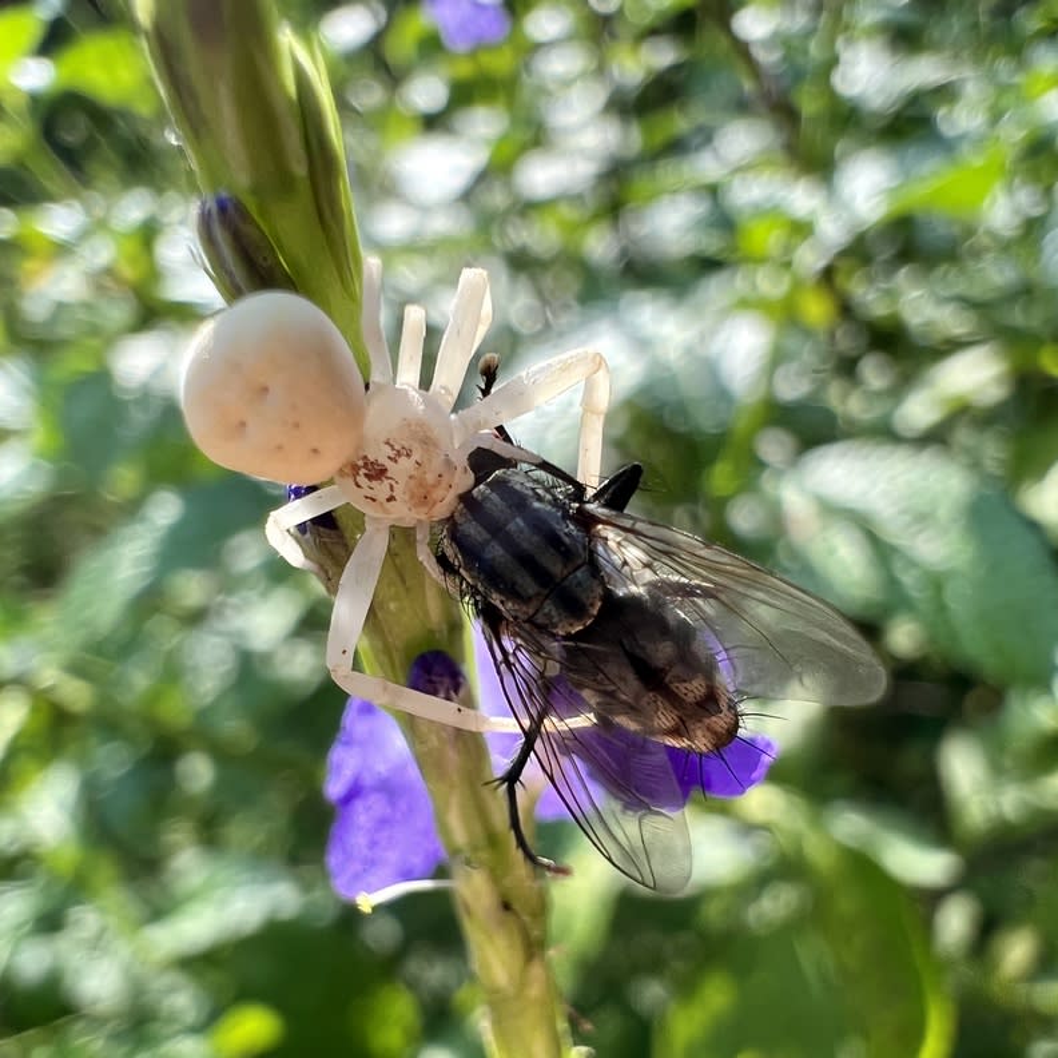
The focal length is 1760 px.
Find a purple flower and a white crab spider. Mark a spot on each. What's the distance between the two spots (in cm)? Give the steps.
Purple flower: at (404, 804), depth ≈ 4.8 cm
White crab spider: at (372, 438), depth ≈ 4.0 cm
Offset in the image plane ≈ 1.0 cm
Depth offset = 4.8 - 4.0 = 0.8 cm
Total distance = sqrt(offset in the image plane^2 + depth offset^2) = sqrt(1.0^2 + 0.8^2) = 1.3 cm
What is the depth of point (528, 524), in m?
0.042
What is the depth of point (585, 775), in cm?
4.3
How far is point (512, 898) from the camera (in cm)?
3.9
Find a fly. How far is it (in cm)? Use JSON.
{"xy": [629, 648], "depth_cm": 4.1}
